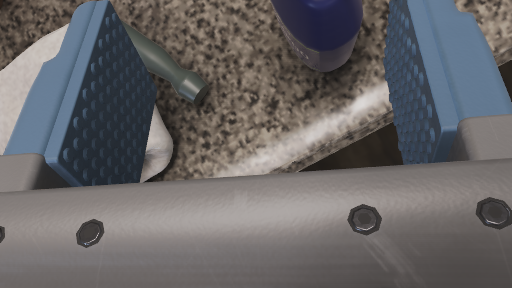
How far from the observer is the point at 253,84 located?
0.433 meters

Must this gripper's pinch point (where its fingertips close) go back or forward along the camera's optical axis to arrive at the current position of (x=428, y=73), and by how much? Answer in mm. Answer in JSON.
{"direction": "back", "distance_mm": 42}

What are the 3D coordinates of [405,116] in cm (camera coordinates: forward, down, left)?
(10.6, -0.7, -3.7)

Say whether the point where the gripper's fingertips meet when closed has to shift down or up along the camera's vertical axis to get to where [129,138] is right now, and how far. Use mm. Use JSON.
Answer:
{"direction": "down", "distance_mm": 31}

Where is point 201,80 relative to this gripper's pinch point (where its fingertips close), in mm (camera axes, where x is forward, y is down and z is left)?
(292, -30, 53)

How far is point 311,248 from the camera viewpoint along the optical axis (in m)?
0.062

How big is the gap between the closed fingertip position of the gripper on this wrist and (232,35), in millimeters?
319

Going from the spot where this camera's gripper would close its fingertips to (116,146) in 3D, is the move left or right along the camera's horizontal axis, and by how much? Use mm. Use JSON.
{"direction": "left", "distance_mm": 38}

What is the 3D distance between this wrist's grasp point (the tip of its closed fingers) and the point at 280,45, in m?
0.309

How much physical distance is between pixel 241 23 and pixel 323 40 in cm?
16.8

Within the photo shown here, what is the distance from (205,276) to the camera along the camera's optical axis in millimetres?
62

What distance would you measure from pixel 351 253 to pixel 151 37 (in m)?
0.426

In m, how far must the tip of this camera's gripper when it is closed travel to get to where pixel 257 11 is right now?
0.320

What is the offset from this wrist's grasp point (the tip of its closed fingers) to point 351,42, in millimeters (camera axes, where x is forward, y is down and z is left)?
(181, -40, -68)

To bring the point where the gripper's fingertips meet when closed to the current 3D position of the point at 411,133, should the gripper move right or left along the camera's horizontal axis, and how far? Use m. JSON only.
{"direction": "right", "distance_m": 0.037}

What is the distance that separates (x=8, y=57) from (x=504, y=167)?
52.4cm

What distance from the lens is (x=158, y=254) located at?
6.5cm

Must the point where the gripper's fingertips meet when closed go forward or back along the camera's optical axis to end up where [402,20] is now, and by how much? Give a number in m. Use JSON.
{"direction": "back", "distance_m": 0.026}

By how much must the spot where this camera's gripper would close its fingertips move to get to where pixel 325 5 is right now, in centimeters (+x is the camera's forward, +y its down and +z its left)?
(12.5, -4.9, -4.0)

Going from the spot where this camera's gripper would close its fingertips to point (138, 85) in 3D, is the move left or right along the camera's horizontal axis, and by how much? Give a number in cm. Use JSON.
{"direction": "left", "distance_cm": 3.6}
